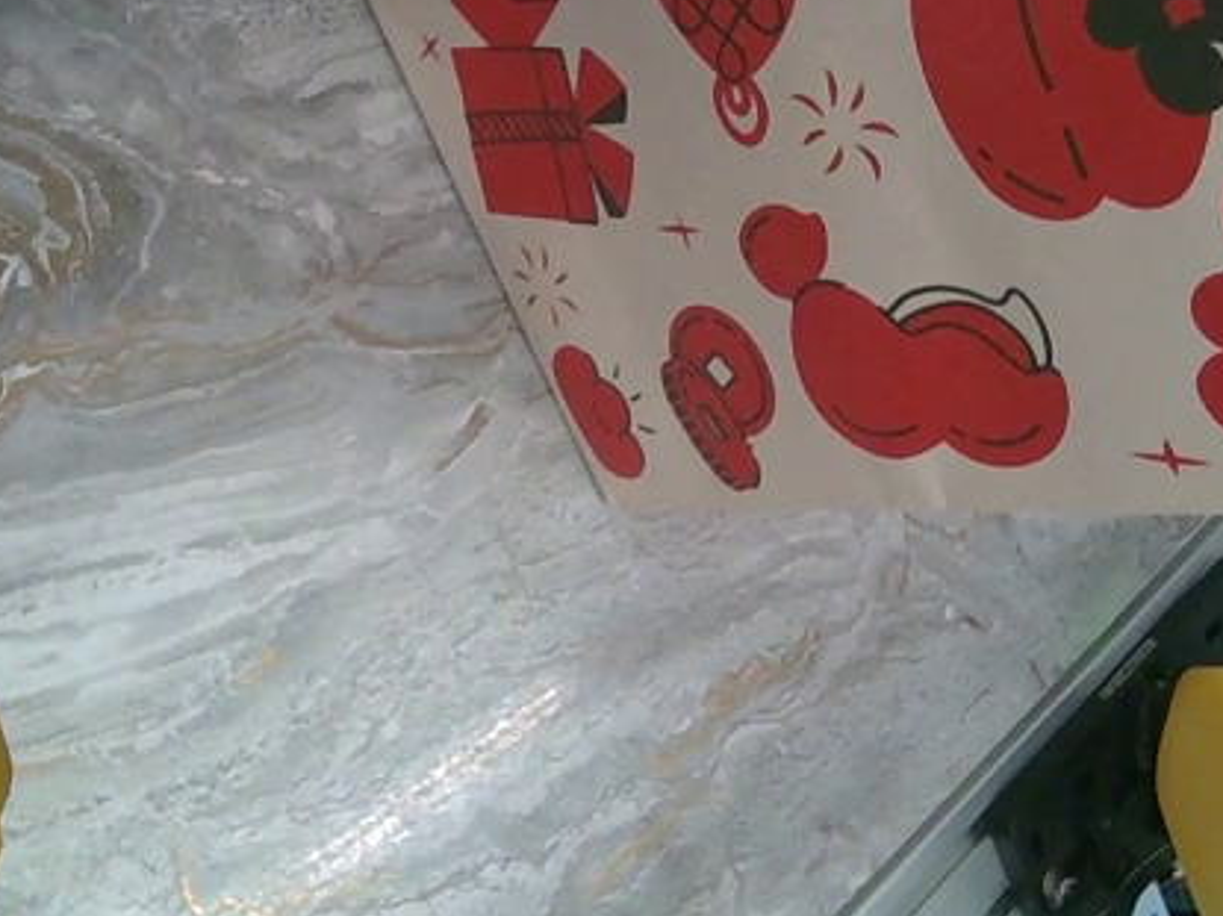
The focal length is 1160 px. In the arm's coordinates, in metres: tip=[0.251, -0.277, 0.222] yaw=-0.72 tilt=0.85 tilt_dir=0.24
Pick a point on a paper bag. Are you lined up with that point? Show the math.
Paper bag: at (935, 13)
Where the gripper would land, going straight down: (83, 621)
Gap right in the picture ≈ 0.102 m
Gap up in the picture ≈ 0.108 m
Picture right, in the arm's axes = (cos(yaw), sin(yaw)) = (cos(-0.72), sin(-0.72)) = (0.752, -0.659)
Picture up, in the arm's axes = (-sin(yaw), cos(yaw)) = (0.659, 0.752)
Move = gap right * picture right + gap up * picture up = 0.102 * (0.752, -0.659) + 0.108 * (0.659, 0.752) = (0.148, 0.014) m
Target = tip + move = (0.251, -0.277) + (0.148, 0.014) = (0.399, -0.263) m
Length of the move = sqrt(0.148^2 + 0.014^2) = 0.149 m
Lined up (within 0.02 m)? 0.149 >= 0.02, so no
